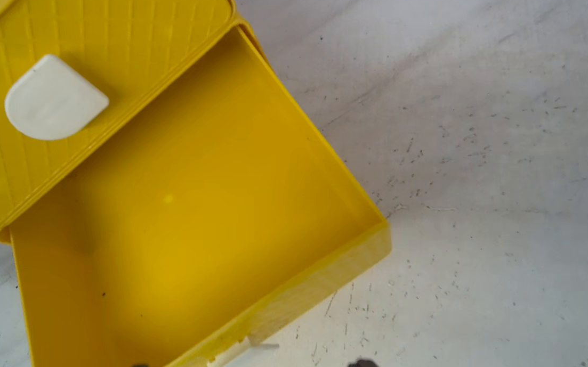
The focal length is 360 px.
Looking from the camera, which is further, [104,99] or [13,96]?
[104,99]

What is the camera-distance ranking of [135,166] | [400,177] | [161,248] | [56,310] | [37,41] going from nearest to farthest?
[37,41], [56,310], [161,248], [135,166], [400,177]

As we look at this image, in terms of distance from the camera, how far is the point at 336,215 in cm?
21.2

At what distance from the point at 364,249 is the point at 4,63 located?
0.165 m

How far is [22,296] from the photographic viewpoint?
0.602 ft

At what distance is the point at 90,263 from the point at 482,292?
0.266 meters

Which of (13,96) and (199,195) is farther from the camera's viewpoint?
(199,195)

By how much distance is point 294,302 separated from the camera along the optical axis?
16.5 centimetres

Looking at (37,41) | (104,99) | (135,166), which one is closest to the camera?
(37,41)

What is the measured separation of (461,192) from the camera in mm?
275

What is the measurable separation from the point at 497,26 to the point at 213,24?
0.244m

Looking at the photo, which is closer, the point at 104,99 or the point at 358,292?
the point at 104,99

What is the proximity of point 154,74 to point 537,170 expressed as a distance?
25.4 cm

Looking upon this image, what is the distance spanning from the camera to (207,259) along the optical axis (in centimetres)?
22.5

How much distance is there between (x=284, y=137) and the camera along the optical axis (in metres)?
0.235

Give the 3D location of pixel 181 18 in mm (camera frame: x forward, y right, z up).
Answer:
(165, -54, 74)

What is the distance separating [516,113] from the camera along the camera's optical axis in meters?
0.282

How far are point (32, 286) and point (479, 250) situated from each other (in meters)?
0.283

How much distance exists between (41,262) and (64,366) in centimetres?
6.2

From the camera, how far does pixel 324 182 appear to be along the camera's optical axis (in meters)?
0.219

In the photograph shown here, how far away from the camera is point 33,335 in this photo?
0.579 ft

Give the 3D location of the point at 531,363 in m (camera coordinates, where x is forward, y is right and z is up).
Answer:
(0.232, 0.136, -0.098)

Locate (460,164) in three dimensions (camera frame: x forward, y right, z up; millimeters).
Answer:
(281, 119, 13)
